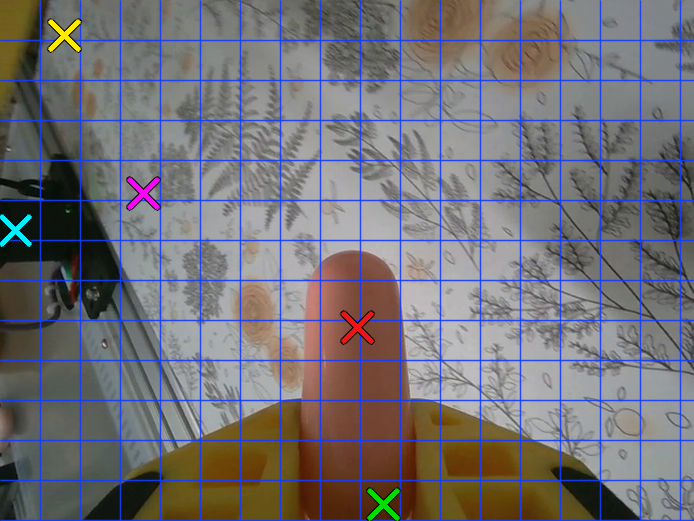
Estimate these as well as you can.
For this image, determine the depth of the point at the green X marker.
The depth is 6.8 cm.
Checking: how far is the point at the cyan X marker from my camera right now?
That's 38.7 cm.
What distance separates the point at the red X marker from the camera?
It's about 8.1 cm away.
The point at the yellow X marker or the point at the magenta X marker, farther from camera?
The point at the yellow X marker, I'd say.
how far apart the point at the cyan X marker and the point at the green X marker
Around 45.3 cm.
